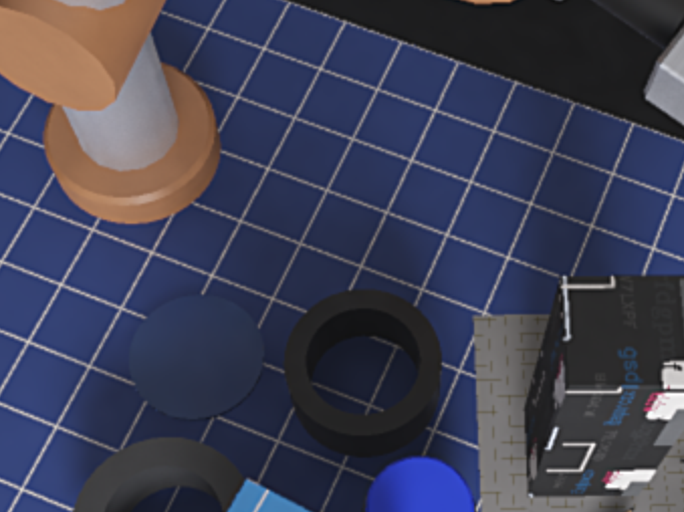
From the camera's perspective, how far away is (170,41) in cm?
96.8

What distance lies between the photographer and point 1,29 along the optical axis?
725 millimetres

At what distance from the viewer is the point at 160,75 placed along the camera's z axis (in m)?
0.831

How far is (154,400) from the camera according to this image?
2.718ft

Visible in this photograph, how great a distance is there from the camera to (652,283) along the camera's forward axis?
621mm

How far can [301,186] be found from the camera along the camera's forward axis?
0.904m

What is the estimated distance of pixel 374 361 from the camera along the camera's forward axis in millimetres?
837

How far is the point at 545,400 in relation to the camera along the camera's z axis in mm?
688
